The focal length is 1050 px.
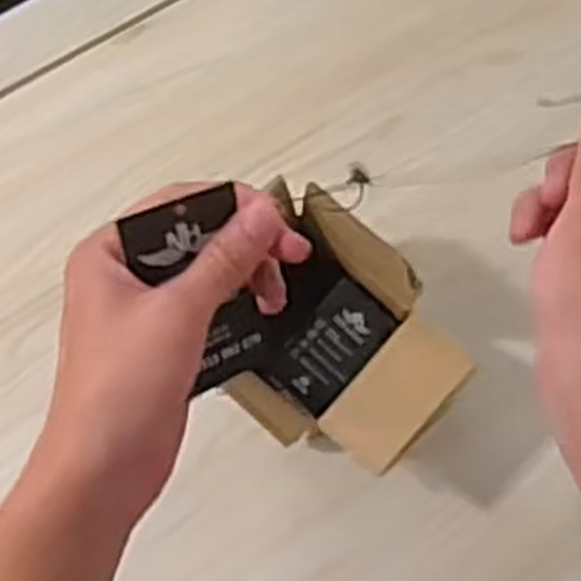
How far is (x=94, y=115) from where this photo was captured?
783mm

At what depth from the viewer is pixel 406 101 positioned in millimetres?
782

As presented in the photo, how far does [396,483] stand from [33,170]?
0.344 m

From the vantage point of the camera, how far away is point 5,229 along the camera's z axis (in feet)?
2.516

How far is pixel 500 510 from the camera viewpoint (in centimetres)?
71.2

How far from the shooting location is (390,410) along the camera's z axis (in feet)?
2.145

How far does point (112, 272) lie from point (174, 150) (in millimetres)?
382

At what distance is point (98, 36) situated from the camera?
0.799 metres

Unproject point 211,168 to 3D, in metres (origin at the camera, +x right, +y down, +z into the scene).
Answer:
(-0.059, -0.091, 0.776)

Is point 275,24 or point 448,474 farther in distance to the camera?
point 275,24

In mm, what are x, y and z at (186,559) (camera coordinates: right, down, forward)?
(-69, 176, 724)

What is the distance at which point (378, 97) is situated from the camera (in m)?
0.785

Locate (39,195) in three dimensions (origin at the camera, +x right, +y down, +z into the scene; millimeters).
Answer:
(-185, -71, 771)

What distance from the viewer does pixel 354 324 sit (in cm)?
70.8

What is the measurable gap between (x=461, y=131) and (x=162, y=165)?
22.4cm

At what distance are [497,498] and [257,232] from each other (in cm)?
37.0

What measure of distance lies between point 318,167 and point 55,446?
1.400ft

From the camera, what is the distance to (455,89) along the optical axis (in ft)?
2.558

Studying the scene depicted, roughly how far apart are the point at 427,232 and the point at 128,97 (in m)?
0.247
